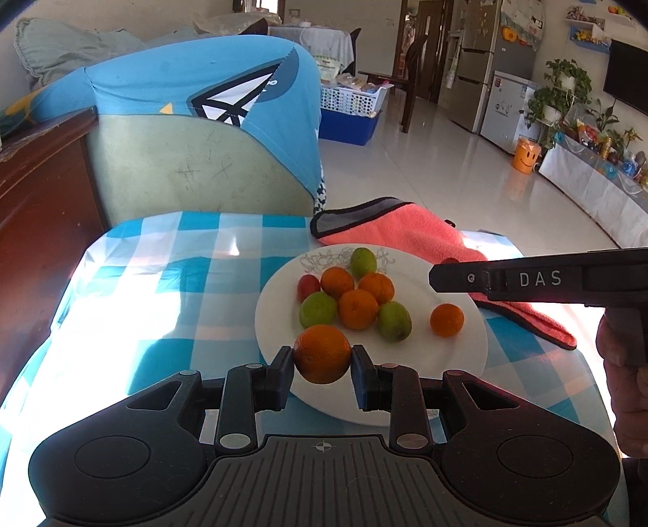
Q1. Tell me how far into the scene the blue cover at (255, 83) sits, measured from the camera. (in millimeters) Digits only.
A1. 284

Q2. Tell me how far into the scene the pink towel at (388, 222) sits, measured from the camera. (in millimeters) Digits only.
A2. 362

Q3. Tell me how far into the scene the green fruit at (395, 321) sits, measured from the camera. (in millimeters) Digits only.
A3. 239

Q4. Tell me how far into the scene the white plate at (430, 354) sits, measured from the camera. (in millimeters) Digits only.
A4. 239

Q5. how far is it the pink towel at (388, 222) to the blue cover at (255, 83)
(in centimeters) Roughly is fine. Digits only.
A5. 23

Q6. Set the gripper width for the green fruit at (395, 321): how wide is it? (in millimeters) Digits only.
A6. 28

